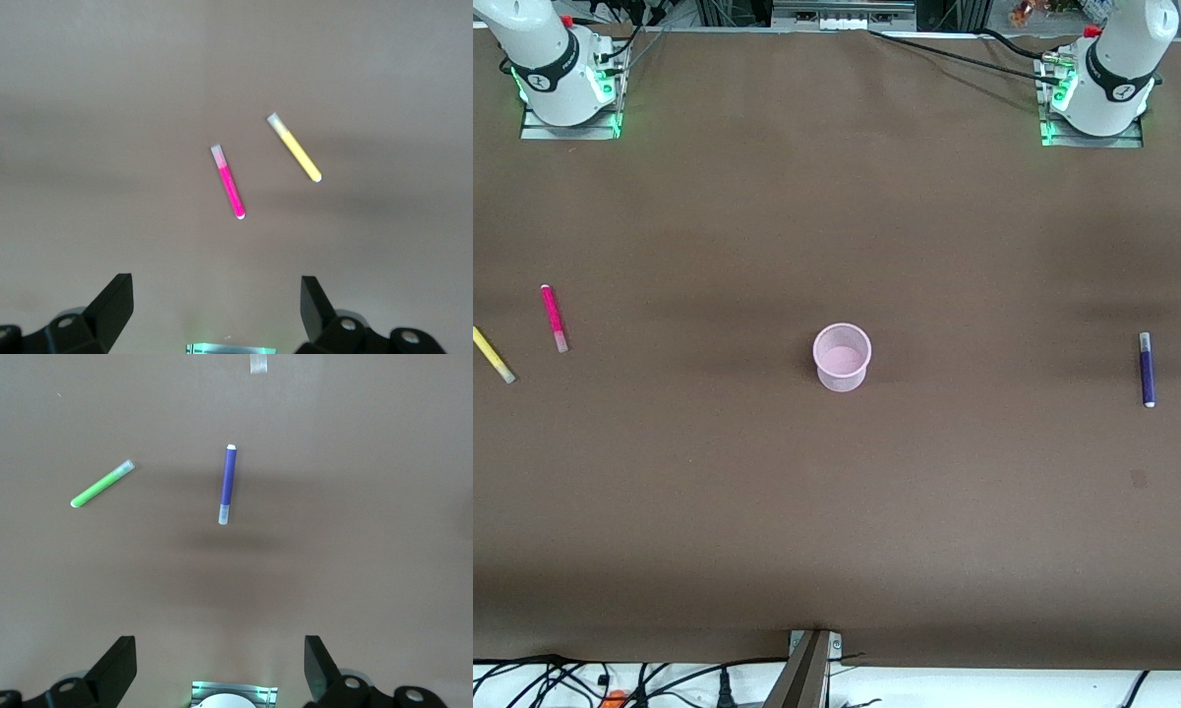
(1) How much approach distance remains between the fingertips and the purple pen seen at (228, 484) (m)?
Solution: 0.313 metres along the approach axis.
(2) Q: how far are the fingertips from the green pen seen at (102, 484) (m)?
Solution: Something like 0.405 metres.
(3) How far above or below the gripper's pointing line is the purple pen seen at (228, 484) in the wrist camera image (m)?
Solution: Roughly 0.117 metres up.
